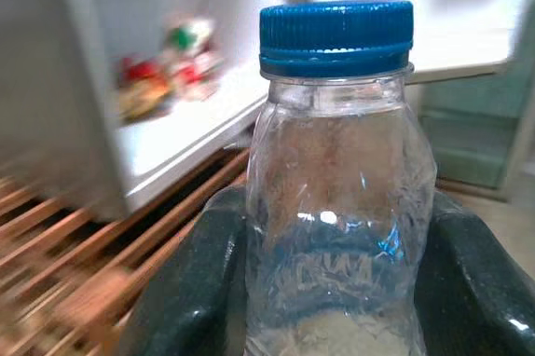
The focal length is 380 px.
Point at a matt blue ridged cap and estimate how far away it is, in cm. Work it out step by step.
Location: (336, 34)
Edge pixels: (260, 39), (413, 39)
Size in pixels = 413 - 260 = 153 px
Physical size ≈ 2.8 cm
Depth = focal length × physical size / size in pixels = 380 × 2.8 / 153 = 7.0 cm
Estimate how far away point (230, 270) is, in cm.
6.5
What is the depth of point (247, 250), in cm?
7.5
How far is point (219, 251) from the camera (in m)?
0.07
